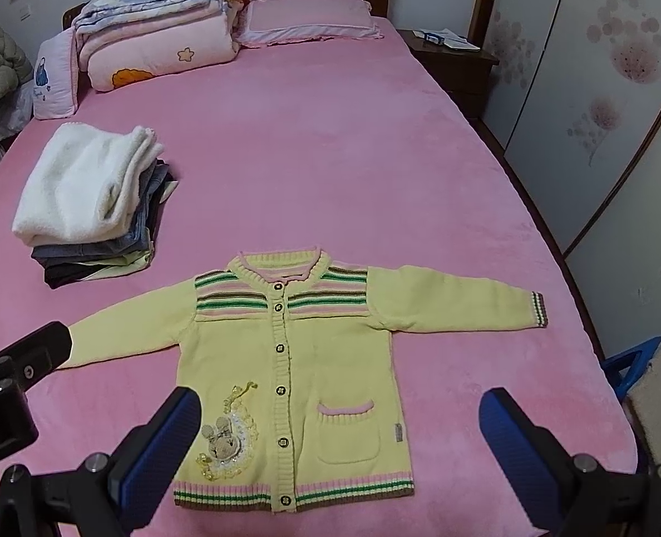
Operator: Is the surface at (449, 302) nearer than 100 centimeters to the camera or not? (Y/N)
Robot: Y
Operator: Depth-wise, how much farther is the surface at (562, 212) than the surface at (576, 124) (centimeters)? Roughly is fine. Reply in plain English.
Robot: In this image, the surface at (562, 212) is behind the surface at (576, 124) by roughly 19 centimeters.
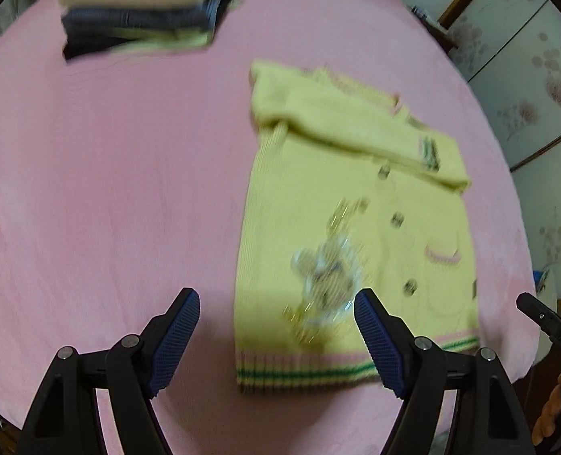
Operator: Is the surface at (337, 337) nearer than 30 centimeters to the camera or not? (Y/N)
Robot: Y
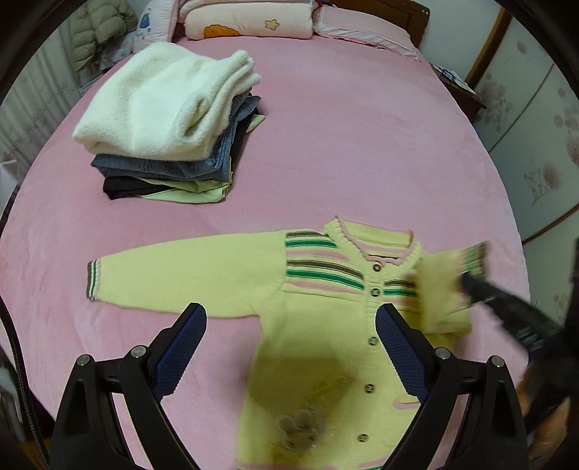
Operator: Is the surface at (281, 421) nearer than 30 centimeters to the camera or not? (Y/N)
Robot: Y
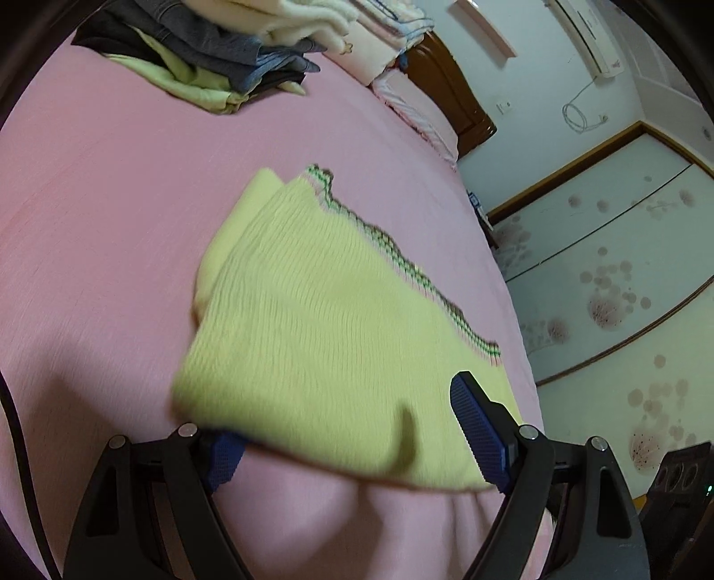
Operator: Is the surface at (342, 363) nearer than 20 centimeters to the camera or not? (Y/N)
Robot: Y
